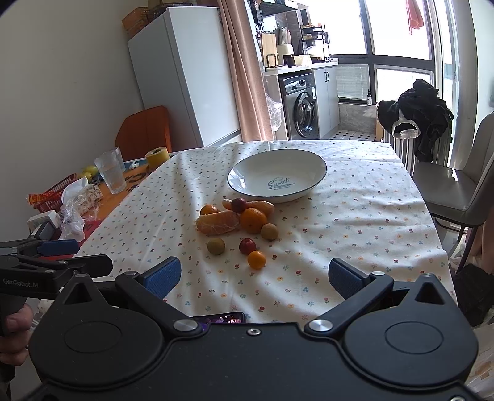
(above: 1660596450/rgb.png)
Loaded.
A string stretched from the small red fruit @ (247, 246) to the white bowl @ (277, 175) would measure 0.223 m.
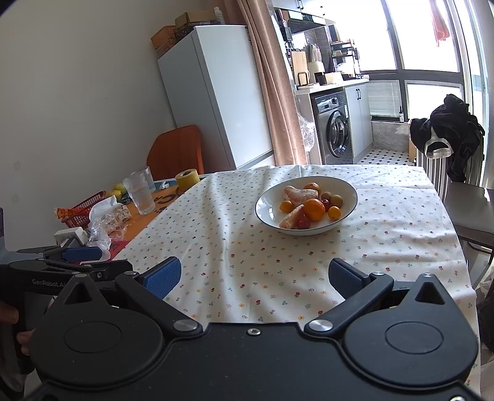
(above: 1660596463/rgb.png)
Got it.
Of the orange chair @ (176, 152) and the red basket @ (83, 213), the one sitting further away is the orange chair.
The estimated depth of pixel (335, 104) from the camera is 1.868 m.
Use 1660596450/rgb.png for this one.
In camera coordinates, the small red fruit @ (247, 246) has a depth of 0.338 m.
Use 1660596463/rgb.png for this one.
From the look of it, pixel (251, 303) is 0.308 m from the camera.
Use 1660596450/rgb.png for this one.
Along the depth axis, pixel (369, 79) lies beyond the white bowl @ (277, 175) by 1.757 m.
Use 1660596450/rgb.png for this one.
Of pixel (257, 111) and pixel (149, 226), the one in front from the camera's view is pixel (149, 226).
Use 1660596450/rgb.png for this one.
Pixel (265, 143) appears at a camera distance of 0.708 m.
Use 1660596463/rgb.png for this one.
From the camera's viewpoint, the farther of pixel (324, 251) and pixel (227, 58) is pixel (227, 58).
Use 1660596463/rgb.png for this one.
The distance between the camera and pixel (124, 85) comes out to 1.202 m.
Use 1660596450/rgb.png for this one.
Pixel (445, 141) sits 0.912 m from the camera.
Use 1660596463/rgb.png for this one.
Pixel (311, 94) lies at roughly 1.656 m from the camera.
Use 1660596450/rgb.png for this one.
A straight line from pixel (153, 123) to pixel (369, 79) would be 2.513 m long.
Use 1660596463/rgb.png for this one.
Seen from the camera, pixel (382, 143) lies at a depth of 2.563 m.
